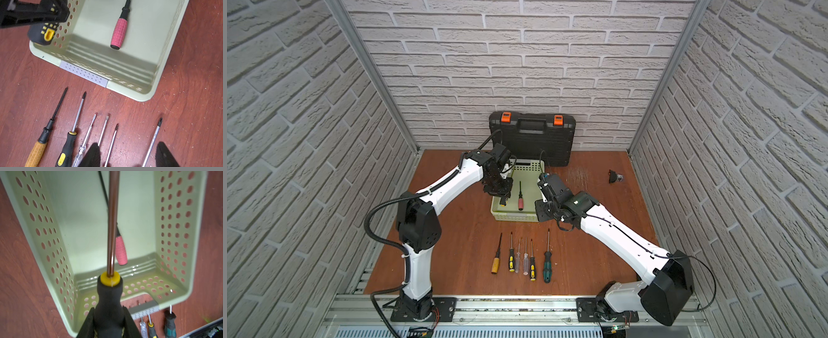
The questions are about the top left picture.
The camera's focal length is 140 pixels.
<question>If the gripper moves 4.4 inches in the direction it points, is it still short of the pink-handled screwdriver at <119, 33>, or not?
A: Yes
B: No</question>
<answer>A</answer>
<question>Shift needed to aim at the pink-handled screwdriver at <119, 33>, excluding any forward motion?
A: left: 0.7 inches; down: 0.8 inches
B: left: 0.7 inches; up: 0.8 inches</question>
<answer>B</answer>
